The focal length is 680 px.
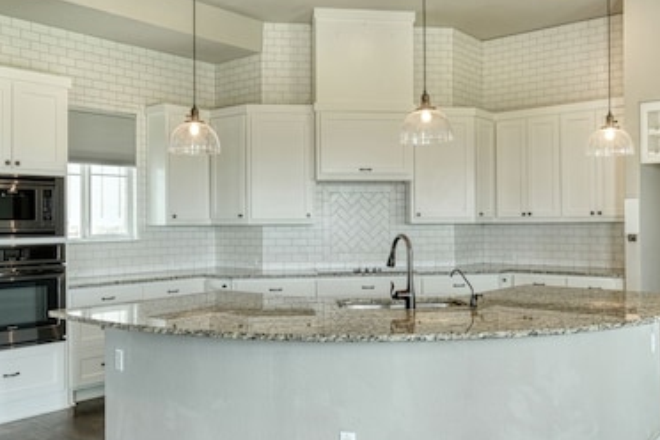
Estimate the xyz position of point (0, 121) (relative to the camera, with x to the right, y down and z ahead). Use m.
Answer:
(-2.38, -0.71, 5.04)

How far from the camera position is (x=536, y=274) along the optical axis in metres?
6.34

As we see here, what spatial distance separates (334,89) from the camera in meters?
6.38

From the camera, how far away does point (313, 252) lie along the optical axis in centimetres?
669

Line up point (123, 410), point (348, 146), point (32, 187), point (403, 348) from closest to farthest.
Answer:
point (403, 348) < point (123, 410) < point (32, 187) < point (348, 146)

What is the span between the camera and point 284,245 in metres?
6.66

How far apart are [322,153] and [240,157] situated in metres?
0.78

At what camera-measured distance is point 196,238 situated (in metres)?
6.95

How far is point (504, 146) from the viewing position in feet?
22.2

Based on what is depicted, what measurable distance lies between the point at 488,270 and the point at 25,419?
414 cm

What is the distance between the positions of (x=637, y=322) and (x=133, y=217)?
4642mm

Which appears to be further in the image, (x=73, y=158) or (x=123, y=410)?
(x=73, y=158)

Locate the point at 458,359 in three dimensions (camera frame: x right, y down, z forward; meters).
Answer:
(0.62, 0.66, 3.23)

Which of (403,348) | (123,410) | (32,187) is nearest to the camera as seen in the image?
(403,348)

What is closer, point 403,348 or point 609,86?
point 403,348

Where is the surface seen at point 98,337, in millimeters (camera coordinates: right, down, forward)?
(-1876, 958, 5640)

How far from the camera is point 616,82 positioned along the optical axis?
6.40 meters

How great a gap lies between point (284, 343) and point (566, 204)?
13.0ft

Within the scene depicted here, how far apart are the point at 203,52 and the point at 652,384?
16.2 ft

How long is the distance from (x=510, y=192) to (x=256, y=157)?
8.32 ft

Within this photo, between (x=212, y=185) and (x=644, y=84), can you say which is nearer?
(x=644, y=84)

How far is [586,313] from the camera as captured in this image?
11.2 ft

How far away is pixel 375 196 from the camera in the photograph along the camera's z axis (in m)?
6.78
